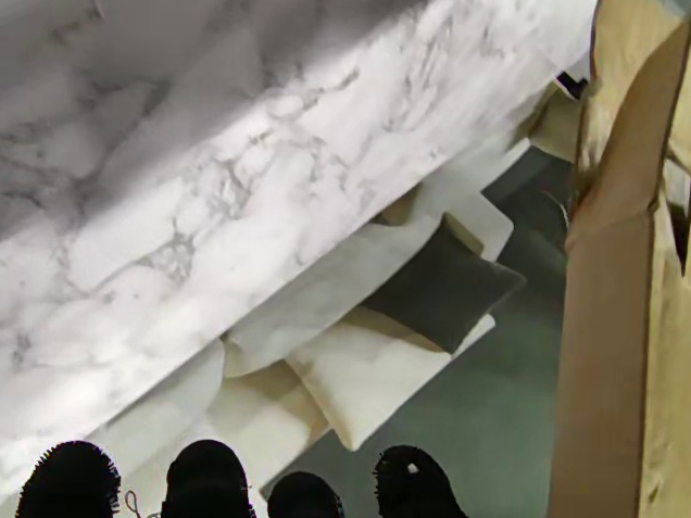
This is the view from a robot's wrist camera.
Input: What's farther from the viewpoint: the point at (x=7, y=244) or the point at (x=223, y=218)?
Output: The point at (x=223, y=218).
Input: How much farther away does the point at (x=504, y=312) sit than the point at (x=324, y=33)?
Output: Approx. 68.4 cm.
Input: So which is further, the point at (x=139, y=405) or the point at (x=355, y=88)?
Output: The point at (x=139, y=405).
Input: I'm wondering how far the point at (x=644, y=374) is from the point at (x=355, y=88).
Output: Approx. 20.1 cm.
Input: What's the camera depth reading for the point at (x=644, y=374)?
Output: Approx. 13.8 cm.
